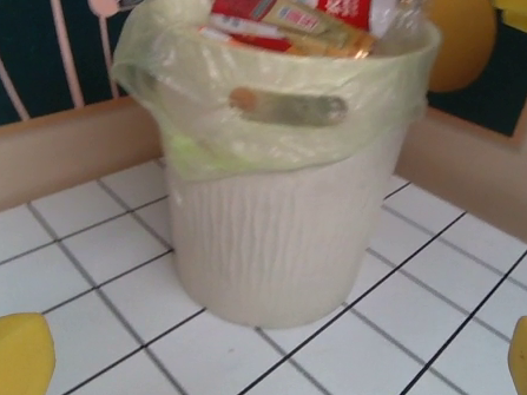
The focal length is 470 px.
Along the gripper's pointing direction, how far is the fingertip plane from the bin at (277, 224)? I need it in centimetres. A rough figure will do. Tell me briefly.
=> Approximately 26 centimeters.
